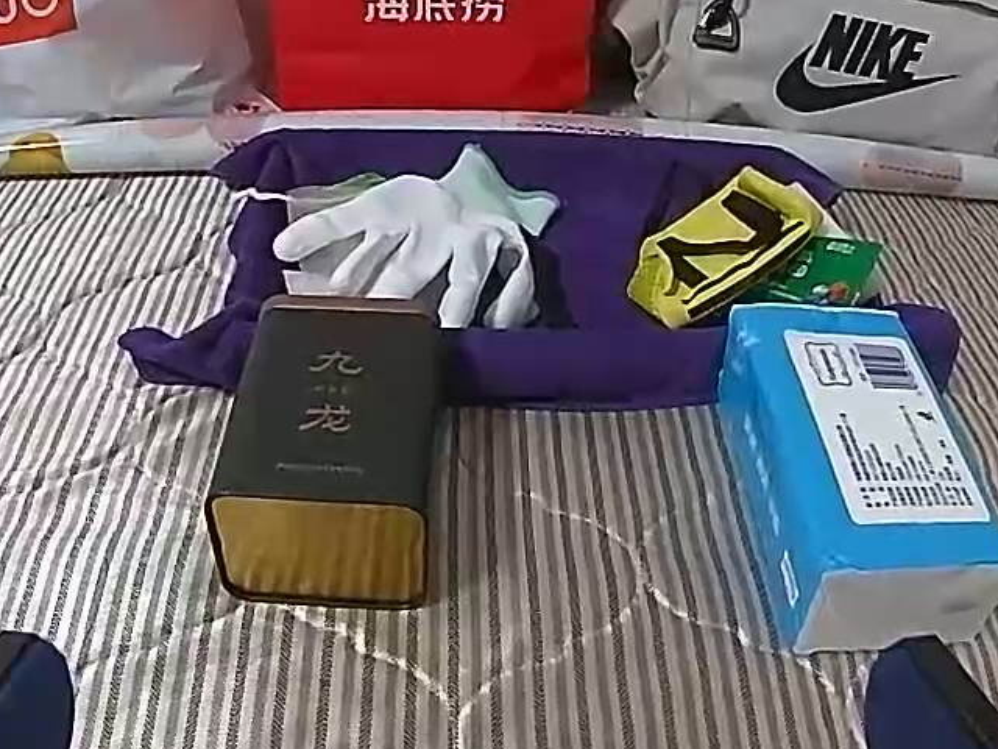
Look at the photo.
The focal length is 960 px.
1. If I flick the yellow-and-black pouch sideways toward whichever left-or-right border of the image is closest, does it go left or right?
right
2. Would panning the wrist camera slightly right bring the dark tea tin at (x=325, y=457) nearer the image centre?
no
